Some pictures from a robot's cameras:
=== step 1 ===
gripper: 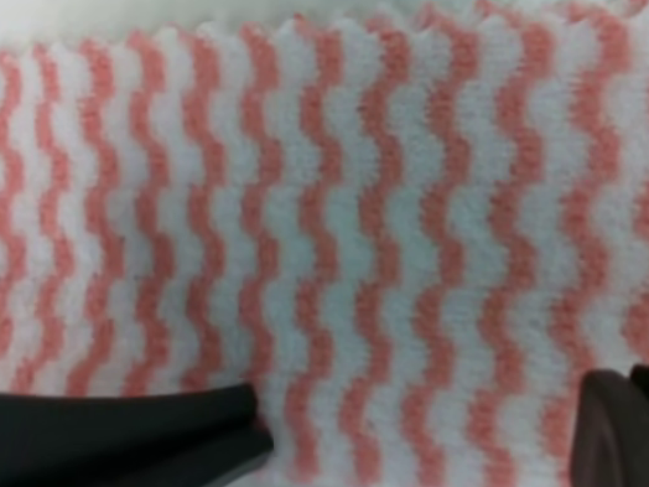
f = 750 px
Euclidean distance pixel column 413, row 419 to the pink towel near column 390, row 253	1.5 inches
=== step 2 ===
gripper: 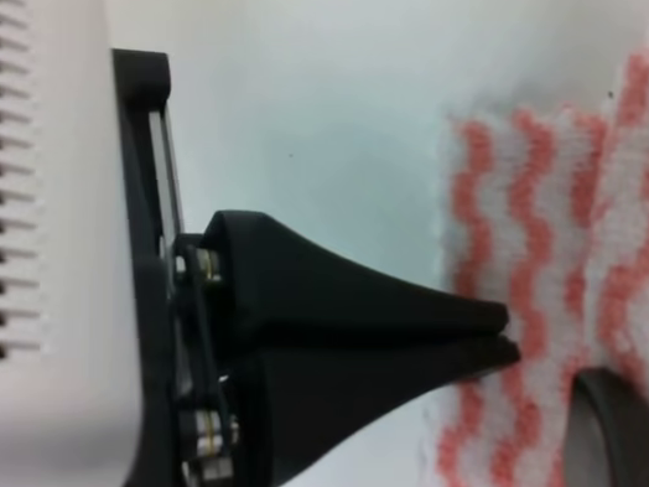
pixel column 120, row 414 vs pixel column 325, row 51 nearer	Pixel column 120, row 414
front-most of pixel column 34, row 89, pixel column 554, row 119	Pixel column 34, row 89
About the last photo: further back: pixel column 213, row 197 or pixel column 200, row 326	Pixel column 213, row 197
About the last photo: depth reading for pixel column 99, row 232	3.4 inches
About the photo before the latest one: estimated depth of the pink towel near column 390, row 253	6.7 inches
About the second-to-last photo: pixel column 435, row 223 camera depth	6.6 inches
